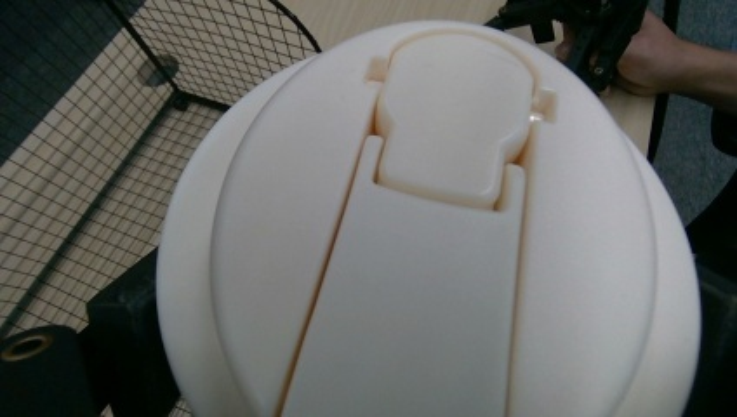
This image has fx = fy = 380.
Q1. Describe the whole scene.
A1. A large round off-white lid with a flip-up tab fills the middle of the view, with dark gripper parts on either side of it. A black wire mesh container sits on a light wood-grain surface at the left. At the upper right, a person's hand is next to a black device, with dark carpet beyond.

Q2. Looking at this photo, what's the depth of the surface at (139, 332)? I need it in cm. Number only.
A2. 6.6

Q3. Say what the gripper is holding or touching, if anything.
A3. Apparently the round off-white lidded object

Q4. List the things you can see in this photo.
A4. A round off-white plastic lid, a black wire mesh container, a light wood-grain surface, dark gripper parts, a black device, part of a person's arm and hand, and a dark carpeted floor are in view.

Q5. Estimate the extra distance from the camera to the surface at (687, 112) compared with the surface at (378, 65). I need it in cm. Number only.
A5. 101.4

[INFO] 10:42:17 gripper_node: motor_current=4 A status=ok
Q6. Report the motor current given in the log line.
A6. The motor current is 4 A.

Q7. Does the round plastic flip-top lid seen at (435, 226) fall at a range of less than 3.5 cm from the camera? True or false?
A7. false

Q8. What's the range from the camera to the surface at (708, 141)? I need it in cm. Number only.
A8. 105.5

